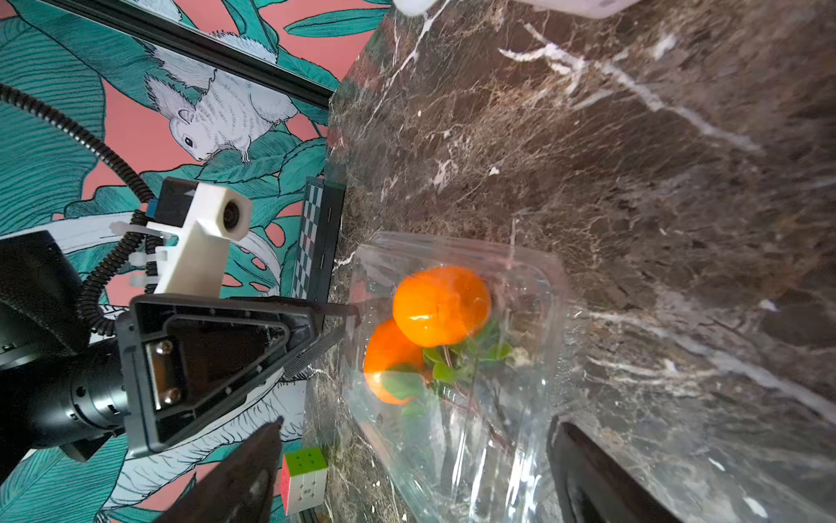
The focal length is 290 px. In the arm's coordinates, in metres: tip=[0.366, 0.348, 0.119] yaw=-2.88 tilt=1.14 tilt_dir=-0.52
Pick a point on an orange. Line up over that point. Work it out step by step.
Orange: at (442, 298)
Where the gripper would land: (585, 403)
Error right in the picture ~ -0.048 m
Error up in the picture ~ 0.051 m
Picture right, in the arm's axes = (cos(yaw), sin(yaw)) = (cos(-2.88), sin(-2.88)) = (-0.966, -0.259)
Picture up, in the arm's axes = (-sin(yaw), cos(yaw)) = (0.259, -0.966)
Move = error right * picture right + error up * picture up = -0.048 * (-0.966, -0.259) + 0.051 * (0.259, -0.966) = (0.060, -0.037) m
Target = tip + move = (0.366, 0.348) + (0.060, -0.037) = (0.426, 0.311) m
Length of the move = sqrt(0.060**2 + (-0.037)**2) = 0.070 m
Lined up before moving (within 0.02 m)? 0.070 >= 0.02, so no
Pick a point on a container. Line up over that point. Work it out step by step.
Container: at (460, 443)
Where the gripper would land: (585, 403)
Error right in the picture ~ -0.096 m
Error up in the picture ~ -0.041 m
Picture right, in the arm's axes = (cos(yaw), sin(yaw)) = (cos(-2.88), sin(-2.88)) = (-0.966, -0.259)
Picture up, in the arm's axes = (-sin(yaw), cos(yaw)) = (0.259, -0.966)
Move = error right * picture right + error up * picture up = -0.096 * (-0.966, -0.259) + (-0.041) * (0.259, -0.966) = (0.082, 0.064) m
Target = tip + move = (0.366, 0.348) + (0.082, 0.064) = (0.448, 0.412) m
Length of the move = sqrt(0.082**2 + 0.064**2) = 0.104 m
Lined up before moving (within 0.02 m)? 0.104 >= 0.02, so no
